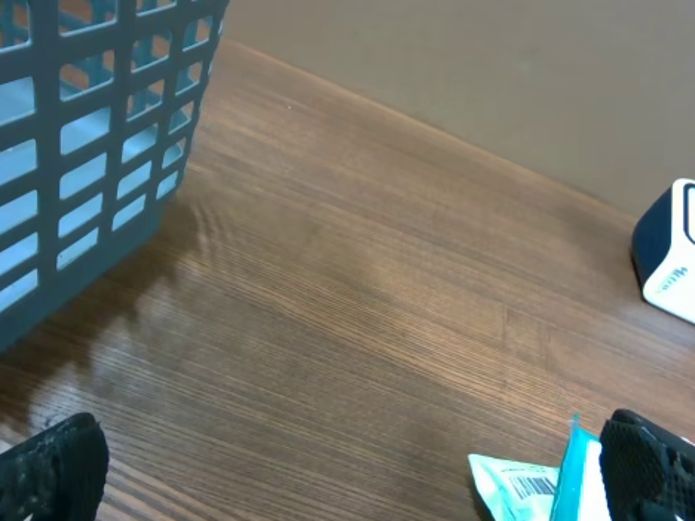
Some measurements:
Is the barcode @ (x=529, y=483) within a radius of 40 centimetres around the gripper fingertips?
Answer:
Yes
